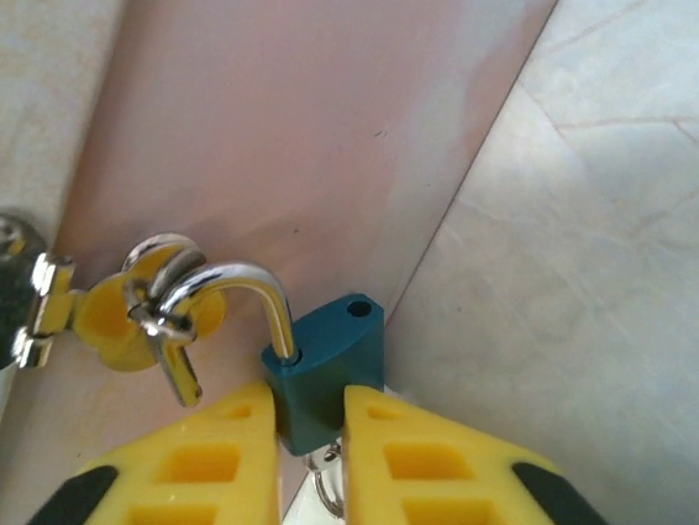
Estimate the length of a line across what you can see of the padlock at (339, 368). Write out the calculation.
Physical size ~ 2.3 cm
Opposite edges: (275, 397), (384, 349)
Size in pixels = sqrt((384 - 275)**2 + (397 - 349)**2) = 119 px
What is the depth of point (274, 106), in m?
0.074
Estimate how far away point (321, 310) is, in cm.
9.5
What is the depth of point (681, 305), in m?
0.068
